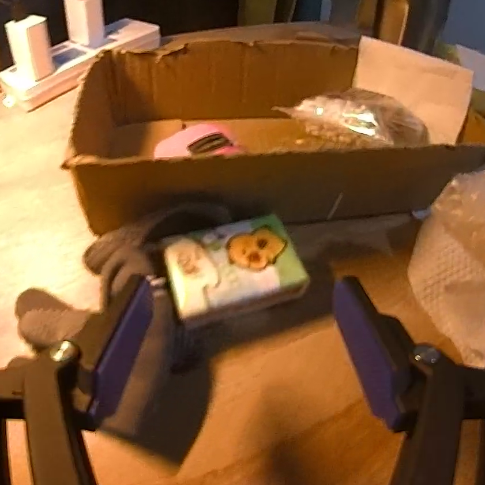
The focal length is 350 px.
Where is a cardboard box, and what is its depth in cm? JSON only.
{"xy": [243, 191], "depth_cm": 18.0}
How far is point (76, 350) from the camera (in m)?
0.07
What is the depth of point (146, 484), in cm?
11.0
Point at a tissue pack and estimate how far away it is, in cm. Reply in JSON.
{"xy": [235, 275], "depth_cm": 16.3}
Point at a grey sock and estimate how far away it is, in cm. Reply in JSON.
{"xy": [105, 278], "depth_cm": 15.2}
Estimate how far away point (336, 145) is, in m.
0.22
